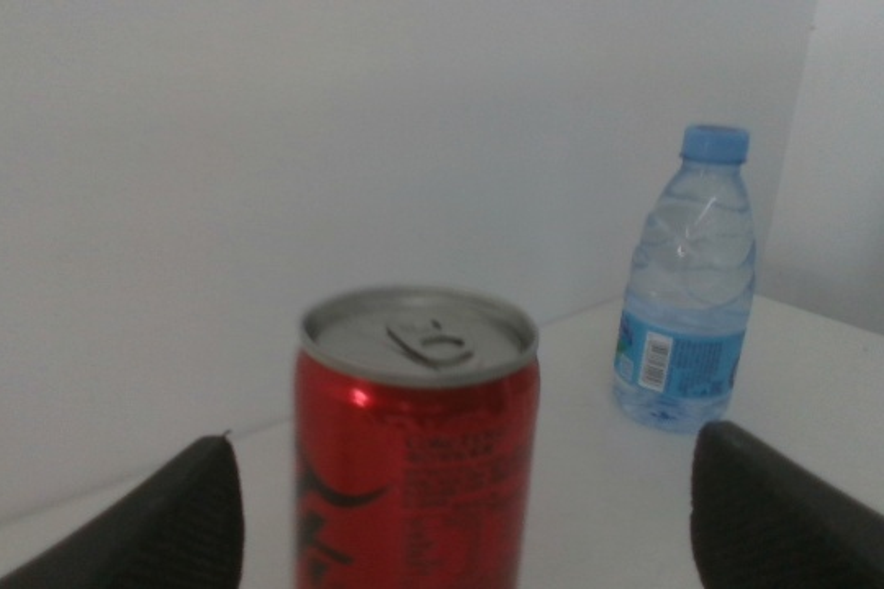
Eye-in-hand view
If you had to nudge the bottle cap at (712, 144) into the gripper's reach, which direction, left or right, in the camera frame would you nudge it?
Options: left | right
Answer: left
Which side edge, left or right, could the bottle cap at (712, 144) reach with the shorter sideways trip?
Options: right | left
Answer: right
